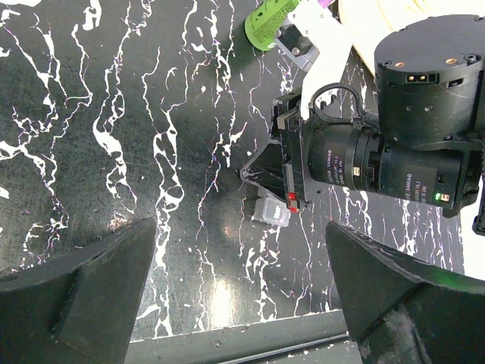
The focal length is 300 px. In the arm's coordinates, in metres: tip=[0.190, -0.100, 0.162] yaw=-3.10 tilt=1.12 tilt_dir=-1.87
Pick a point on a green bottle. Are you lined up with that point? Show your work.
Green bottle: pixel (261, 24)
Going straight down, the gripper lands at: (146, 224)
Gap right in the image ≈ 0.114 m
Gap up in the image ≈ 0.237 m
Image right, in the arm's axes = (cos(yaw), sin(yaw)) = (cos(-3.10), sin(-3.10)) = (-0.999, -0.042)
Image up, in the arm's axes = (-sin(yaw), cos(yaw)) = (0.042, -0.999)
Move = gap right × image right + gap up × image up = 0.114 × (-0.999, -0.042) + 0.237 × (0.042, -0.999) = (-0.104, -0.242) m
New position = tip + move = (0.190, -0.100) + (-0.104, -0.242) = (0.086, -0.342) m
Length of the move = √((-0.104)² + (-0.242)²) = 0.263 m
Lined up (within 0.02 m)? 0.263 ≥ 0.02, so no
